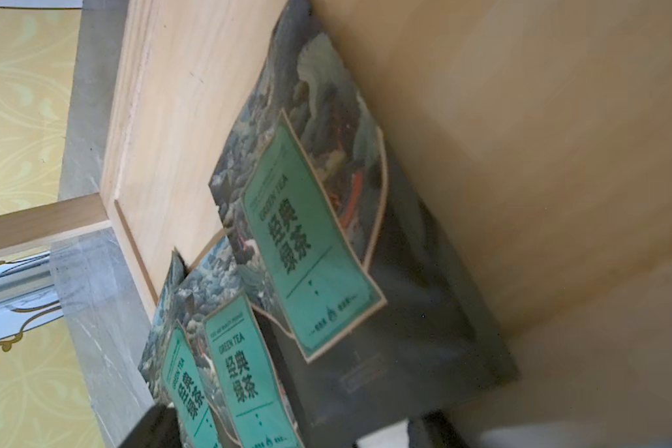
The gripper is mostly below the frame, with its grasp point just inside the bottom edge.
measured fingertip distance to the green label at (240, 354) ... 0.064 m
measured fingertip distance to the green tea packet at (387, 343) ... 0.028 m
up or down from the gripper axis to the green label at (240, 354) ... down
